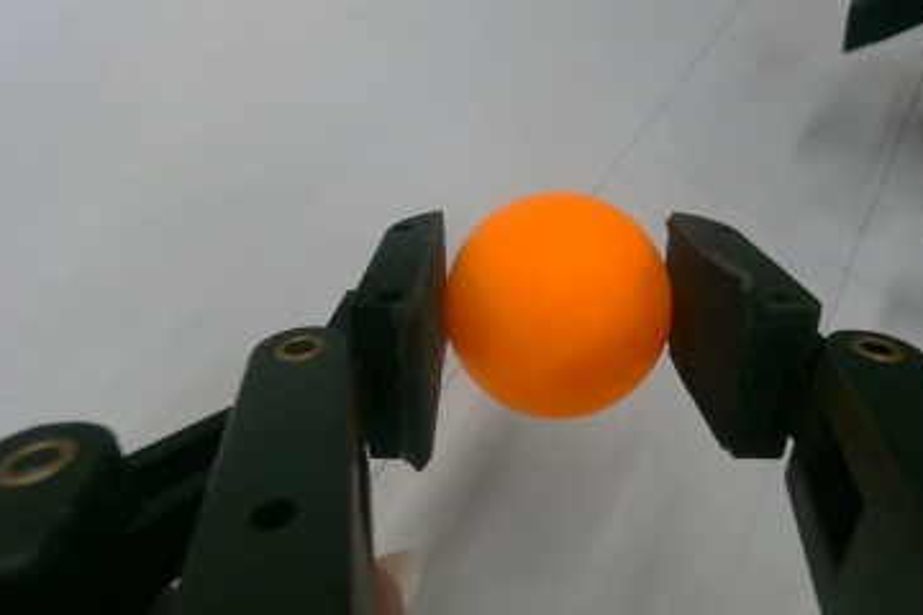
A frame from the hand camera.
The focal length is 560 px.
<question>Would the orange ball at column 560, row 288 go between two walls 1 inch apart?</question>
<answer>no</answer>
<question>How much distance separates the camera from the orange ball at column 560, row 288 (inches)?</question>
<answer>3.4 inches</answer>
